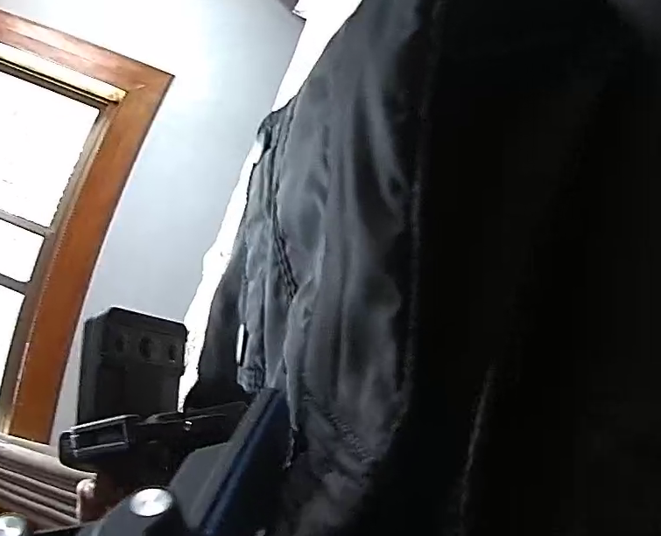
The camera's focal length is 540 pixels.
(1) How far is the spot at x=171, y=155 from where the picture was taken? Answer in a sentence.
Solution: The estimated depth of the spot at x=171, y=155 from the camera is 176.6 centimeters.
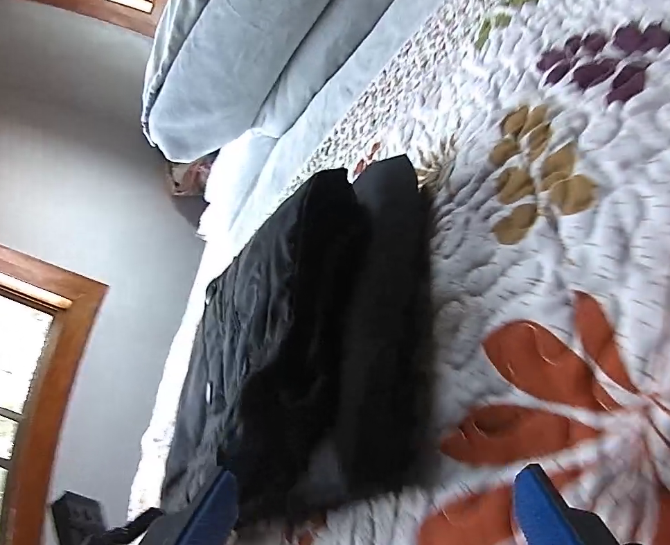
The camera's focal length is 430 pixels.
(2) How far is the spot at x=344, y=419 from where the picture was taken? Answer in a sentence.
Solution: The estimated depth of the spot at x=344, y=419 from the camera is 16.8 centimeters.
